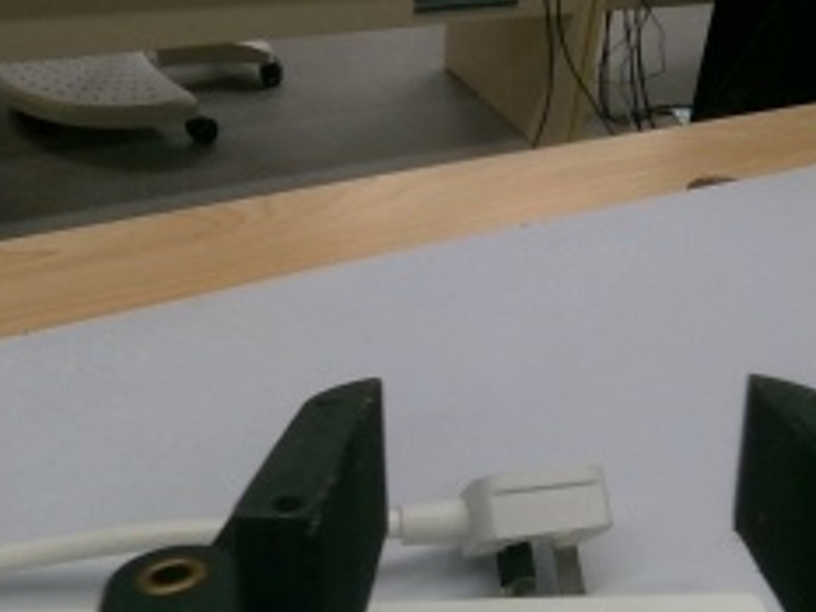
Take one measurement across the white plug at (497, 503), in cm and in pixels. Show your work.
Physical span ≈ 1.7 cm
Edge pixels: (495, 478), (503, 547)
Apparent span = √((503 − 495)² + (547 − 478)²) = 69 px
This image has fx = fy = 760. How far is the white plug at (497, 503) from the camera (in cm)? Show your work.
Distance from the camera = focal length × physical span / apparent span = 760 × 1.7 / 69 = 18.7 cm
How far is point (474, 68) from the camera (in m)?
1.924
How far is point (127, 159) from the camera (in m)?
1.573
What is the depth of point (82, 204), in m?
1.438
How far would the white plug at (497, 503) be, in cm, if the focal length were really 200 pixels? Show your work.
Distance from the camera = focal length × physical span / apparent span = 200 × 1.7 / 69 = 4.9 cm
